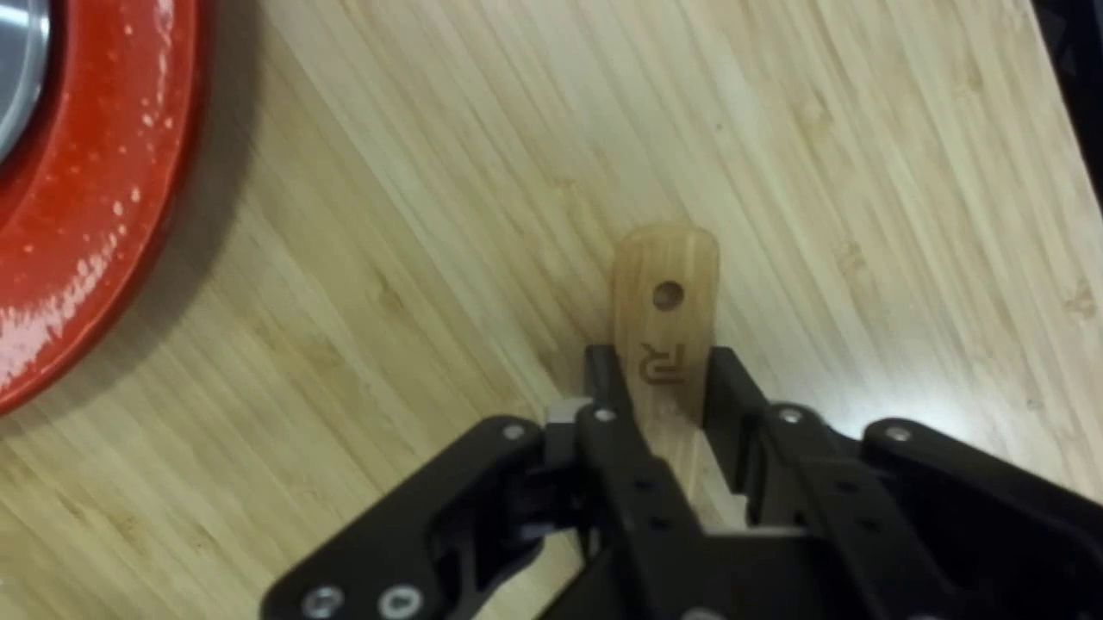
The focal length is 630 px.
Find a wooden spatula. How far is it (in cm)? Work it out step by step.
Location: (666, 257)
Endpoints: (617, 351), (707, 359)
Size in pixels = √((707 - 617)² + (359 - 351)²) = 90 px
Physical size ≈ 2.3 cm
Depth = focal length × physical size / size in pixels = 630 × 2.3 / 90 = 16.1 cm
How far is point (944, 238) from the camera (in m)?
0.17
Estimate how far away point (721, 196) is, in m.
0.17
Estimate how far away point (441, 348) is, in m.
0.18
